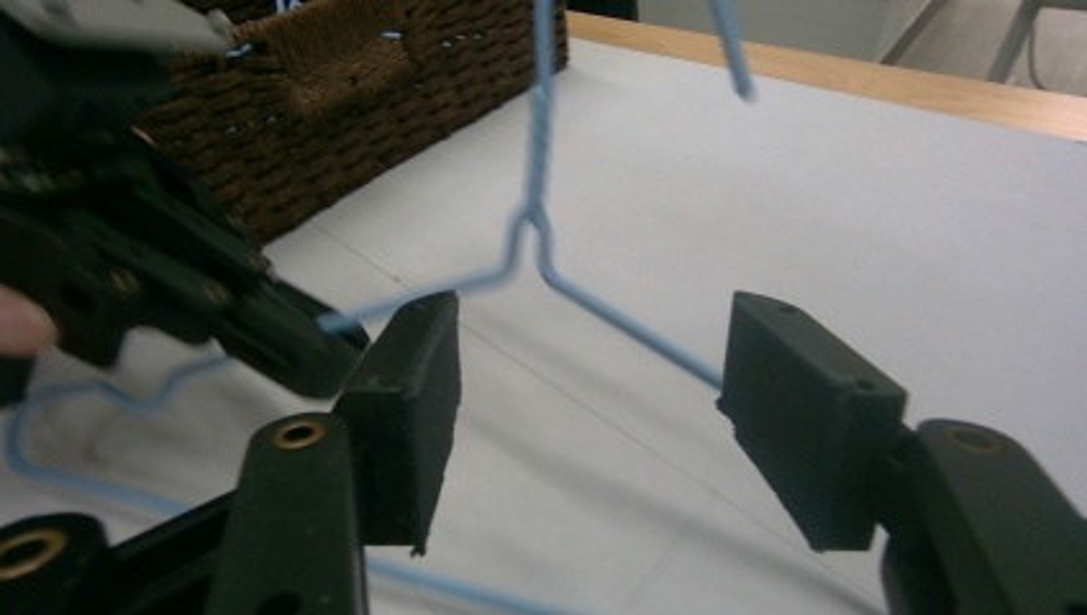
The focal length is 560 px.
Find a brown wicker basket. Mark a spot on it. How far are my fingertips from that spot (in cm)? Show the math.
Where the fingertips would meet: pixel (586, 339), depth ≈ 11.2 cm
Brown wicker basket: pixel (357, 80), depth ≈ 33.4 cm
Ahead = object depth − fingertip depth = 33.4 − 11.2 = 22.2 cm
Right of the fingertips ≈ -12.0 cm
Down from the fingertips ≈ -14.3 cm
Total distance = √(ahead² + right² + down²) = √(22.2² + (-12.0)² + (-14.3)²) = 29.0 cm
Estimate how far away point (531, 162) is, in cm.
35.2
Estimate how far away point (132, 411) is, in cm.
25.9
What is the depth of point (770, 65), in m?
0.46
